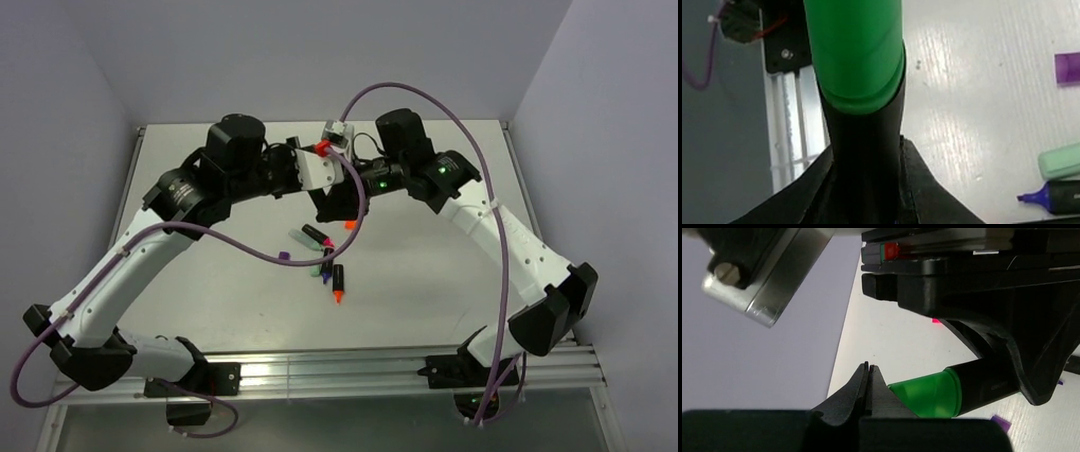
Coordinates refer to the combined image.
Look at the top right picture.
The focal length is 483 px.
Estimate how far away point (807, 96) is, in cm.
53.8
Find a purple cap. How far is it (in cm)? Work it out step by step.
Pixel: (1072, 68)
Endpoints: (1073, 53), (1075, 86)
Span in pixels = √((1075 - 1073)² + (86 - 53)²) = 33 px
Actual span ≈ 2.9 cm
Distance = focal length × actual span / span in pixels = 483 × 2.9 / 33 = 42.4 cm
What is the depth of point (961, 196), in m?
0.444
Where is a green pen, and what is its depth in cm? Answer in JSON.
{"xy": [850, 9], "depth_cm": 6.7}
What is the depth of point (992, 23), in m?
0.471
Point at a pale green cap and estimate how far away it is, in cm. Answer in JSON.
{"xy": [1067, 161], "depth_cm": 40.1}
